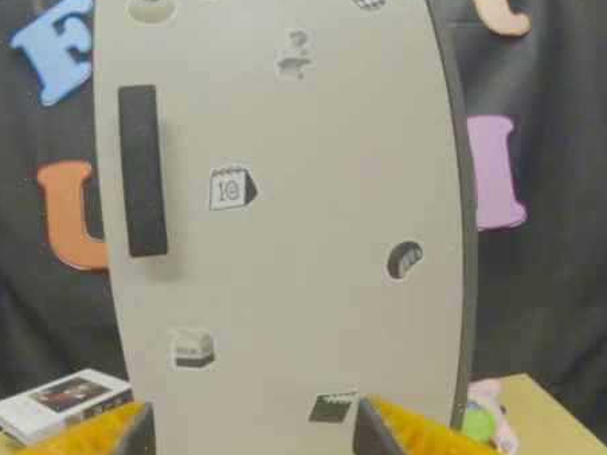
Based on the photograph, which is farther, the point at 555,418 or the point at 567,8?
the point at 567,8

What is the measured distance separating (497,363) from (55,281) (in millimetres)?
1167

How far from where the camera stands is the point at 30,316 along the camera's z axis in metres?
0.986

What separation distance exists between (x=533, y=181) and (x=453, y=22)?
50.4cm

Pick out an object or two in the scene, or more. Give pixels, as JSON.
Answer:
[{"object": "handle", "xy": [141, 171]}, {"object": "shut shoe cabinet door", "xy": [298, 191]}]

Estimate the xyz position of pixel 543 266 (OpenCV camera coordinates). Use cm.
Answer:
(62.0, 10.4, 100.9)

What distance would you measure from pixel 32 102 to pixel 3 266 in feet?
1.674

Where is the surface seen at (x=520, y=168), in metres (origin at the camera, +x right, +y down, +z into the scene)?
(0.541, -0.171, 0.993)

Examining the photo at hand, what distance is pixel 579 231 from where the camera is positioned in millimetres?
990

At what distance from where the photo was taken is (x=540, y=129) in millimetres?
983

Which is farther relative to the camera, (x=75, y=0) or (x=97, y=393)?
(x=75, y=0)

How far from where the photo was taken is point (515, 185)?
99.7 centimetres

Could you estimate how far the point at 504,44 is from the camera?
976 mm

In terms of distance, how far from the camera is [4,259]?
0.959 meters

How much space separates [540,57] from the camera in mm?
961

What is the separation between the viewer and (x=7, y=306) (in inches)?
38.58

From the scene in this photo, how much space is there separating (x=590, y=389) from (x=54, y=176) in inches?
63.40
